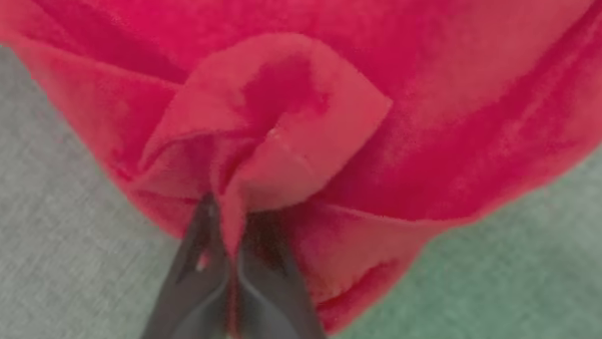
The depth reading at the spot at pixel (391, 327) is twelve centimetres.
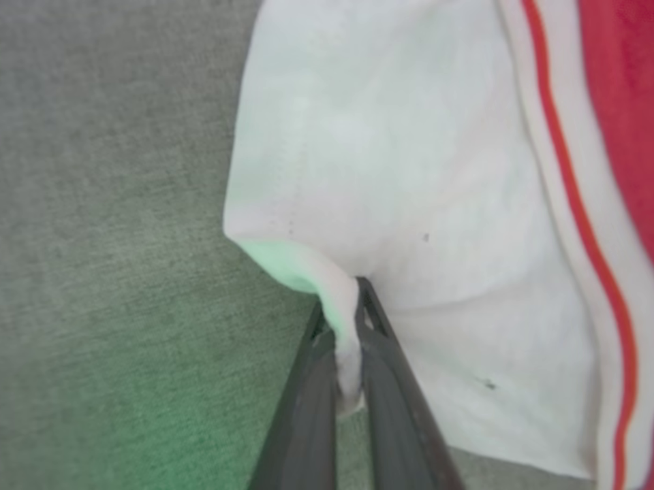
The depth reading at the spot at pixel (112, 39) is eight centimetres.
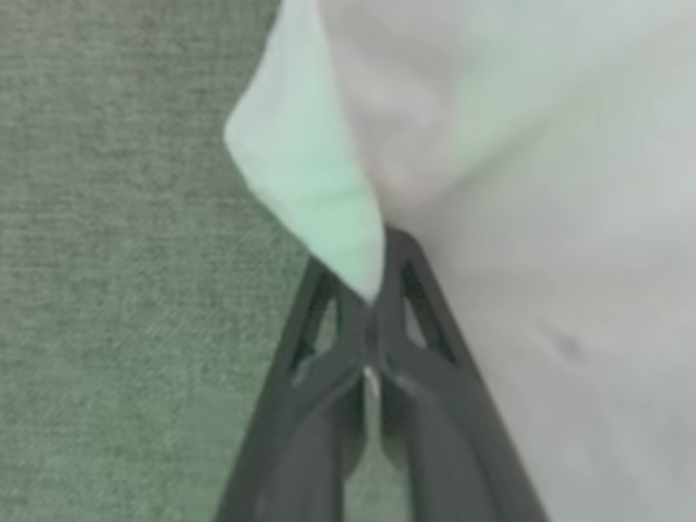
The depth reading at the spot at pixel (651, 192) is ten centimetres.
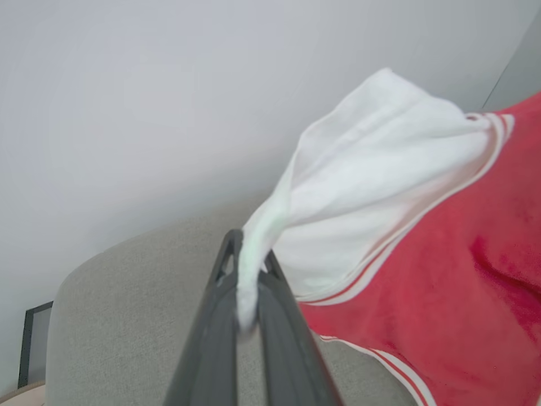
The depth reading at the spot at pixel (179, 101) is thirty-nine centimetres.
